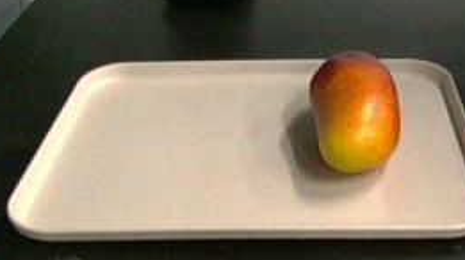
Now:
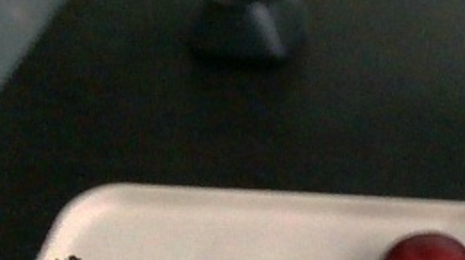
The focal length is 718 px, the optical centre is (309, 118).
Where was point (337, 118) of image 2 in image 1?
[282, 29]
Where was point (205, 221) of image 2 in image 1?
[187, 84]
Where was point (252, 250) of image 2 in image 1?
[224, 95]
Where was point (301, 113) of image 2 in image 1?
[254, 28]
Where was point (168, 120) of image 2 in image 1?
[150, 36]
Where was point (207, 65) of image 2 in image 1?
[177, 6]
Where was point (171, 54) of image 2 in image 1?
[148, 1]
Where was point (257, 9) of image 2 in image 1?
out of view
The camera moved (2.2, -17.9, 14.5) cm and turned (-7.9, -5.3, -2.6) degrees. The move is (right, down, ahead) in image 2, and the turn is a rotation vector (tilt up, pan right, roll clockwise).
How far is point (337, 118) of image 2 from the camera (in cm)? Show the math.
Match in image 1: (282, 29)
Lens distortion: small
Without the rotation = (282, 29) rotated by (7.9, 5.3, 2.6) degrees = (355, -74)
Parallax in y = -74 − 118 = -192 px
Pixels from centre = -74 − 118 = -192 px
Depth = (focal length × move down − pixels from centre × move ahead) ÷ parallax = (718 × (-17.9) − (-192) × 14.5) ÷ (-192) = (-12852.2 − (-2784)) ÷ (-192) = -10068.2 ÷ (-192) = 52.4 cm
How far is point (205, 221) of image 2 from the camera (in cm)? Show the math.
Match in image 1: (187, 84)
Lens distortion: small
Without the rotation = (187, 84) rotated by (7.9, 5.3, 2.6) degrees = (257, -20)
Parallax in y = -20 − 221 = -241 px
Pixels from centre = -20 − 118 = -138 px
Depth = (focal length × move down − pixels from centre × move ahead) ÷ parallax = (718 × (-17.9) − (-138) × 14.5) ÷ (-241) = (-12852.2 − (-2001)) ÷ (-241) = -10851.2 ÷ (-241) = 45.0 cm
